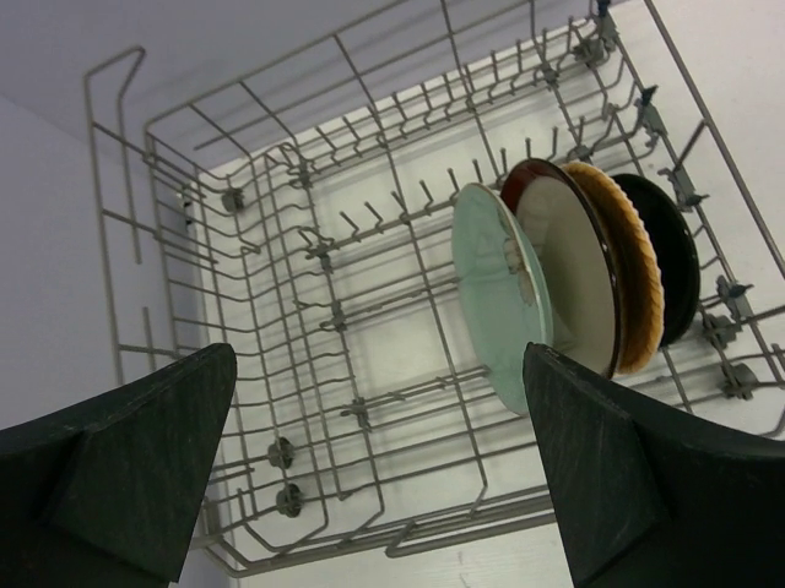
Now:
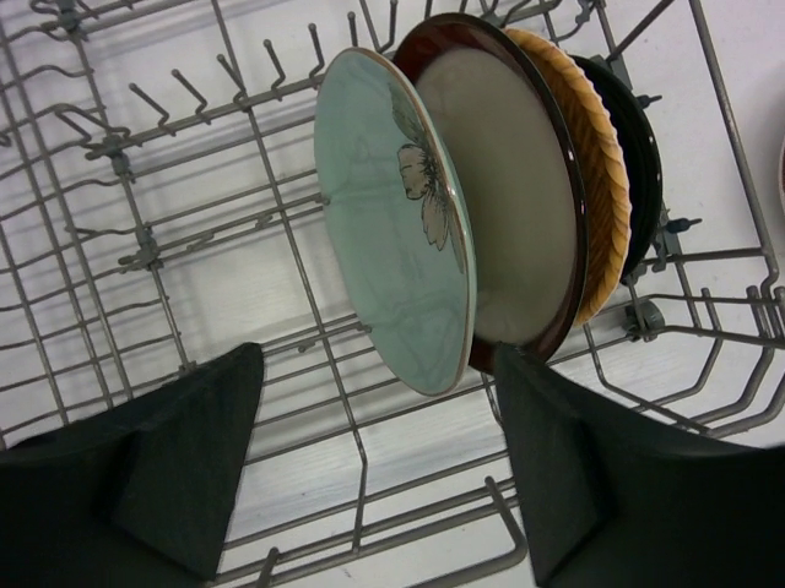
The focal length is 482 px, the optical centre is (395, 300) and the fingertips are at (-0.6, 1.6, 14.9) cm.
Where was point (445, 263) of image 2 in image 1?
[533, 314]
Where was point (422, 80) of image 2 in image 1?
[522, 198]
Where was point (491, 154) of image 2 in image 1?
[567, 243]
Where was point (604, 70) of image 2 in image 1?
[648, 182]
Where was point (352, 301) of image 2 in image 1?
[477, 355]
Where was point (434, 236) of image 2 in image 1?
[526, 296]
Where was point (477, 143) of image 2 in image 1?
[559, 236]
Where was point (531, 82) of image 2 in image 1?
[579, 197]
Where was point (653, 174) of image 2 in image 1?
[689, 254]
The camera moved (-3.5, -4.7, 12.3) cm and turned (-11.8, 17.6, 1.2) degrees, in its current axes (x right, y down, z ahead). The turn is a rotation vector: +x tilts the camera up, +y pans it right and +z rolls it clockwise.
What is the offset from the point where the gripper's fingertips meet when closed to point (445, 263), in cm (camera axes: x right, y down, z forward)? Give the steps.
Same point in image 1: (533, 314)
Lens distortion: small
With the camera's turn undone = (533, 314) rotated by (11.8, -17.6, -1.2) degrees = (381, 213)
Disparity in x = 381 - 445 = -64 px
Pixels from centre = 381 - 395 = -14 px
Depth = (focal length × move right - pixels from centre × move ahead) / disparity = (482 × (-3.5) - (-14) × 12.3) / (-64) = (-1687 - (-172.2)) / (-64) = -1514.8 / (-64) = 23.7 cm
Right of the camera = (x - centre x) × depth / focal length = (445 - 395) × 23.7 / 482 = 2.5 cm
Down from the camera = (y - centre y) × depth / focal length = (263 - 300) × 23.7 / 482 = -1.8 cm
Offset = (right, down, depth) - fingertips = (2.5, -1.8, 23.7) - (-0.6, 1.6, 14.9) = (3.1, -3.4, 8.8) cm
If I closed now, would that point be between the fingertips? no
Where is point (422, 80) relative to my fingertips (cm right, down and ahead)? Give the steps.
Same point in image 1: (522, 198)
Lens distortion: small
With the camera's turn undone = (522, 198) rotated by (11.8, -17.6, -1.2) degrees = (371, 91)
Disparity in x = 371 - 422 = -51 px
Pixels from centre = 371 - 395 = -24 px
Depth = (focal length × move right - pixels from centre × move ahead) / disparity = (482 × (-3.5) - (-24) × 12.3) / (-51) = (-1687 - (-295.2)) / (-51) = -1391.8 / (-51) = 27.3 cm
Right of the camera ≈ 1.5 cm
Down from the camera ≈ -12.6 cm
Offset = (right, down, depth) - fingertips = (1.5, -12.6, 27.3) - (-0.6, 1.6, 14.9) = (2.1, -14.2, 12.4) cm
If I closed now, would that point be between the fingertips? no
